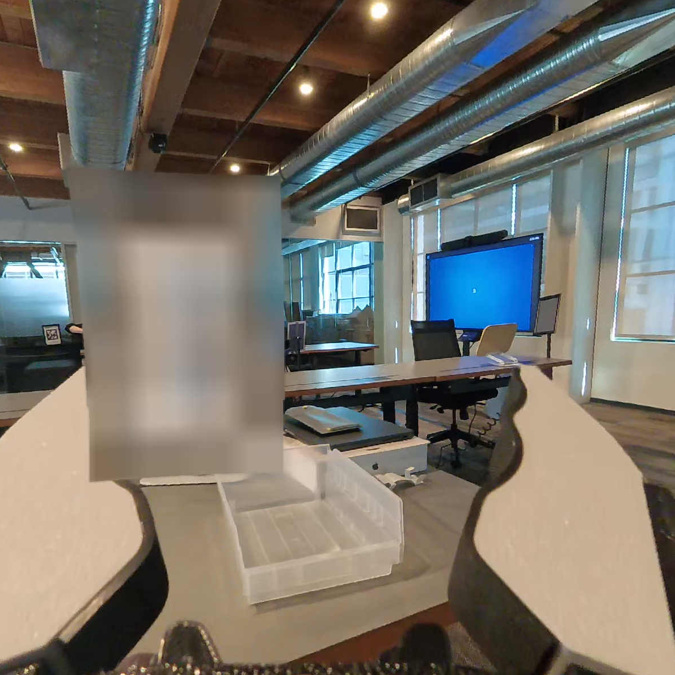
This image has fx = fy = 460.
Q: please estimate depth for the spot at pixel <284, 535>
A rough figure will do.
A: 0.7 m
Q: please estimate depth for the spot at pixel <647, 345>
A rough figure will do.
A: 5.1 m
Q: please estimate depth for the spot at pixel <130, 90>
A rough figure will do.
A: 3.0 m
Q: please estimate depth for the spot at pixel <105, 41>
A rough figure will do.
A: 2.5 m
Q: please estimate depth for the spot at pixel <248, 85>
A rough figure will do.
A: 4.9 m
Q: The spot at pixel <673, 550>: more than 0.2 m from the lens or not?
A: Nope
